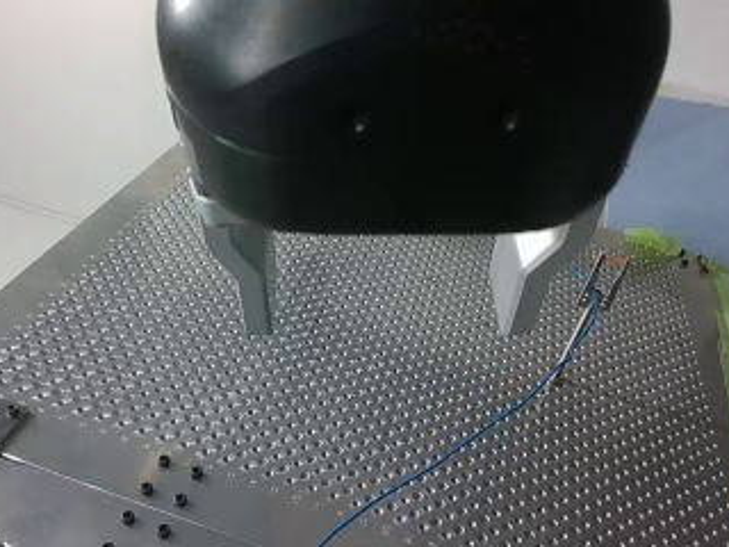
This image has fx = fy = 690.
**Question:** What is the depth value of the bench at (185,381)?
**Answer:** 66.5 centimeters

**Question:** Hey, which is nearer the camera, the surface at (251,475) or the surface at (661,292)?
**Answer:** The surface at (251,475)

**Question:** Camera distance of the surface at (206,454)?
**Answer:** 59.9 centimeters

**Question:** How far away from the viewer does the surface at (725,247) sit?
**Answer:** 117.0 centimeters

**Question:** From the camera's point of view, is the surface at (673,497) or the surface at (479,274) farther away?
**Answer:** The surface at (479,274)

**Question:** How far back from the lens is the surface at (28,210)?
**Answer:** 198.9 centimeters

